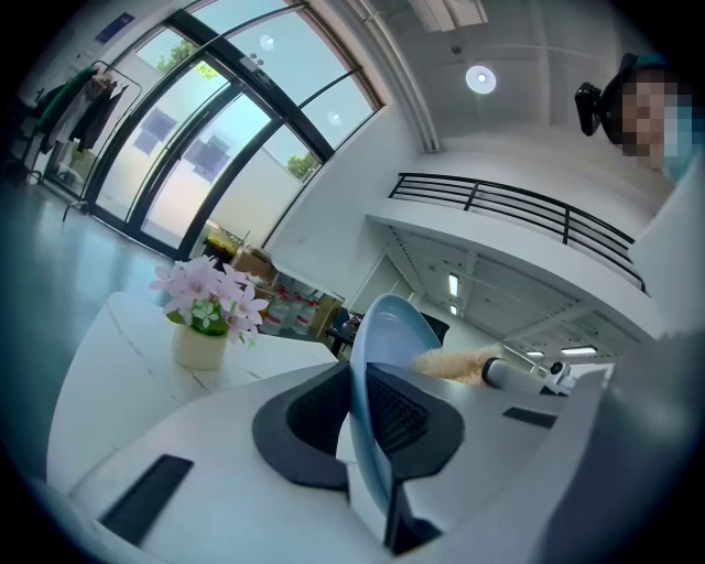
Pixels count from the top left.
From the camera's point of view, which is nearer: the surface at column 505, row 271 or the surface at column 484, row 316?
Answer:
surface at column 505, row 271
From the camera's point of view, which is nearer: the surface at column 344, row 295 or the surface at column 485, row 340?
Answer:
surface at column 344, row 295
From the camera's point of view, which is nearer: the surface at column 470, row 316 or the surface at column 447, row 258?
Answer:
surface at column 447, row 258
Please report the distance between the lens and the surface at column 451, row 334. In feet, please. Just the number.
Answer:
15.9
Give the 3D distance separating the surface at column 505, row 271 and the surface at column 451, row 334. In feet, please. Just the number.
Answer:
10.9
